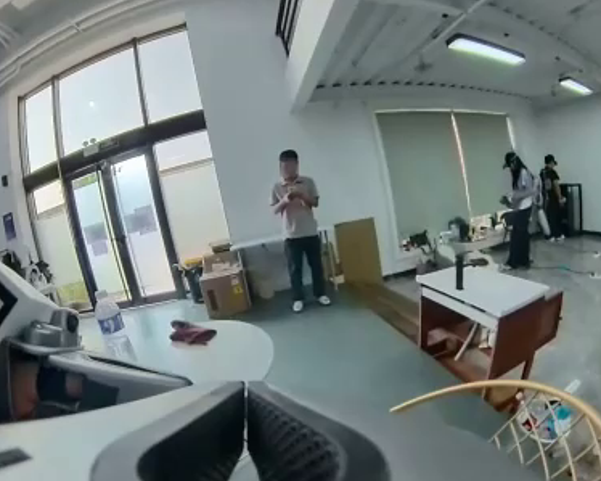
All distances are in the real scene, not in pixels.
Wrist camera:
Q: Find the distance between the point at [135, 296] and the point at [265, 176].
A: 276 centimeters
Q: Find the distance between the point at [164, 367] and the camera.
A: 51 centimeters
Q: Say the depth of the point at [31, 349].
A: 8 centimeters
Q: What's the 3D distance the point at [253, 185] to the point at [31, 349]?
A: 326 centimeters
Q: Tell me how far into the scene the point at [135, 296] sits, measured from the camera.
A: 318 centimeters
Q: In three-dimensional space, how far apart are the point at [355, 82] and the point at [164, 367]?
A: 398 centimeters
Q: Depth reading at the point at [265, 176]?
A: 324 centimeters
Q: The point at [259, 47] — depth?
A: 308 centimeters
